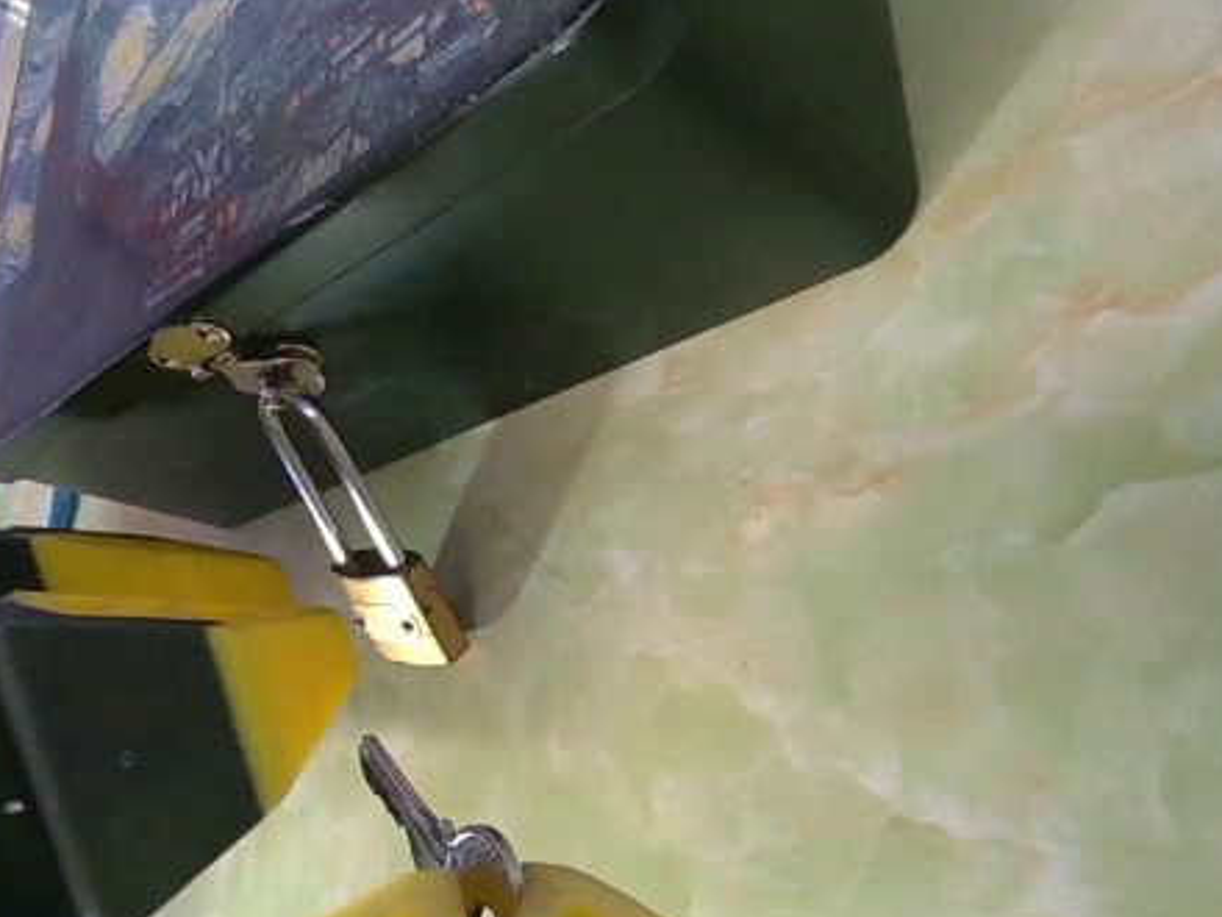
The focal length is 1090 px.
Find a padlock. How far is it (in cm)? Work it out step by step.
Position in the image: (406, 615)
Edge pixels: (280, 386), (432, 664)
Size in pixels = √((432 − 280)² + (664 − 386)²) = 317 px
Real size ≈ 7.2 cm
Distance from the camera = focal length × real size / size in pixels = 1090 × 7.2 / 317 = 24.8 cm
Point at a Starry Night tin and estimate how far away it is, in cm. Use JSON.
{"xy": [479, 118], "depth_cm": 15.8}
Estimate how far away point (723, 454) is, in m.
0.214
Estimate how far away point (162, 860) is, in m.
0.180
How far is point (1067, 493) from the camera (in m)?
0.164
